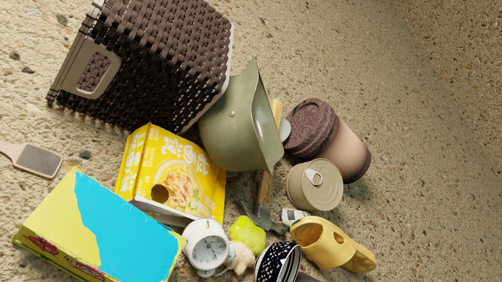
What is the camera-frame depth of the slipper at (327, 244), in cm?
82.8
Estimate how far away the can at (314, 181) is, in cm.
90.0
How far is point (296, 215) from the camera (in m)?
0.85
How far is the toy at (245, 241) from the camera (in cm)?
72.2
